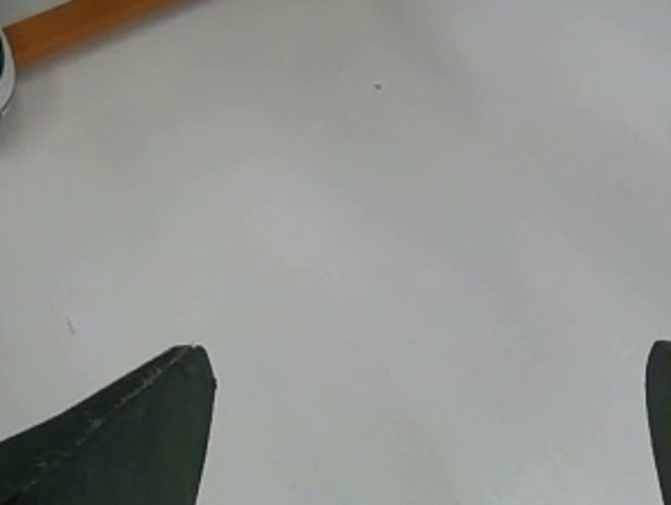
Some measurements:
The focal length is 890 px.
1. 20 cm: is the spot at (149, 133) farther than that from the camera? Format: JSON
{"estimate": true}
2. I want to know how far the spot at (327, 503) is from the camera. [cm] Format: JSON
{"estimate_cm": 36.7}
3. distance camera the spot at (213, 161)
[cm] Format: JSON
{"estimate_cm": 44.6}
